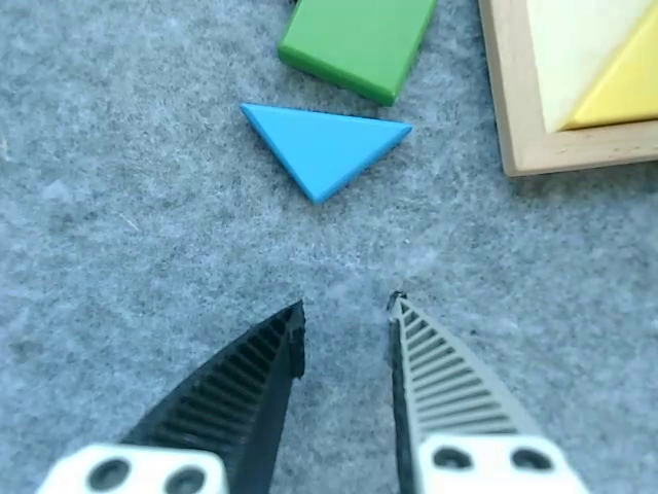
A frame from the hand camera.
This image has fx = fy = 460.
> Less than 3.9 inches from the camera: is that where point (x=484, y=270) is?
No
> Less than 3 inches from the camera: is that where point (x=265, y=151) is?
No
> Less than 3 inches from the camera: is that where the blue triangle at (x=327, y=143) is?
No
